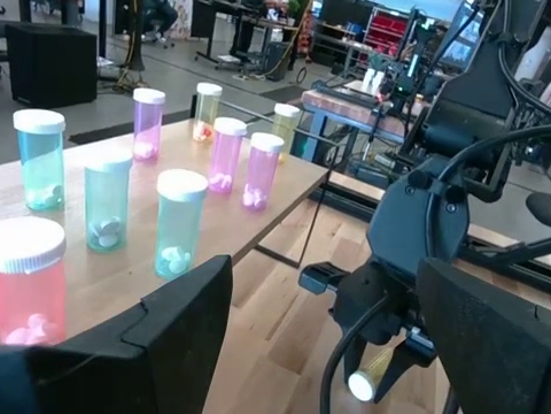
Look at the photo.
which is deeper the spot at pixel (373, 384) or the spot at pixel (168, 136) Answer: The spot at pixel (168, 136).
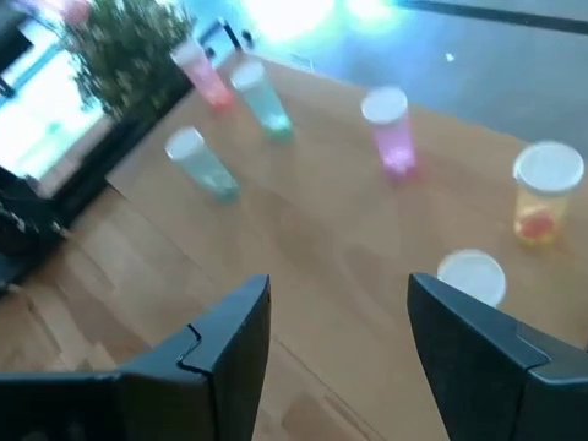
which is deeper the spot at pixel (261, 251) or the spot at pixel (229, 83) Answer: The spot at pixel (229, 83).
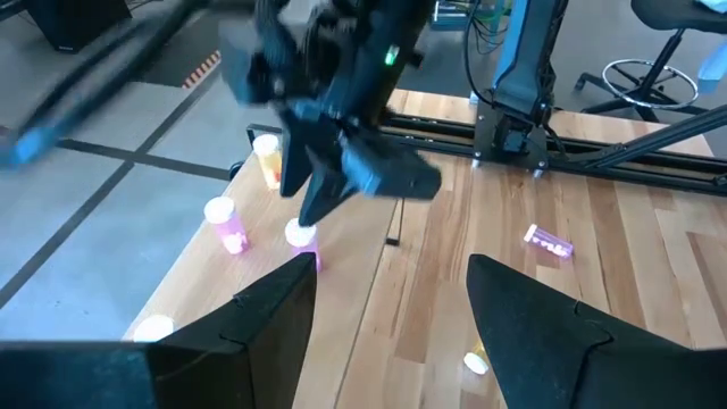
which is deeper the spot at pixel (226, 97) or the spot at pixel (616, 177) Answer: The spot at pixel (226, 97).
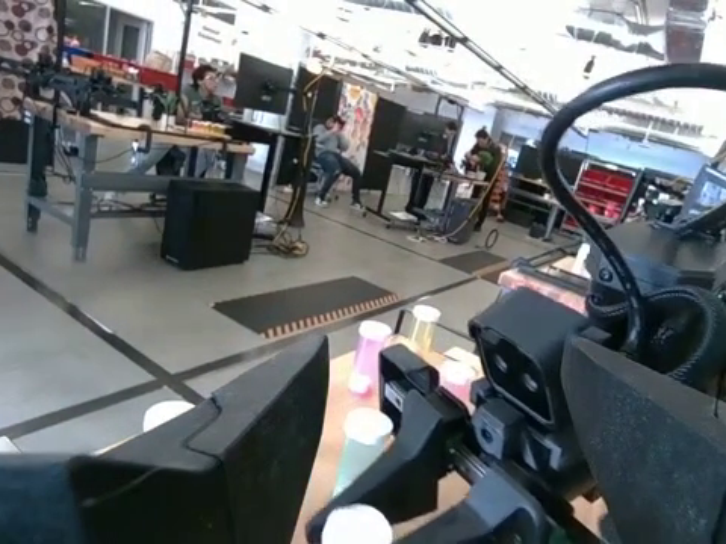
which is deeper the spot at pixel (194, 370) or the spot at pixel (555, 32) Answer: The spot at pixel (555, 32).
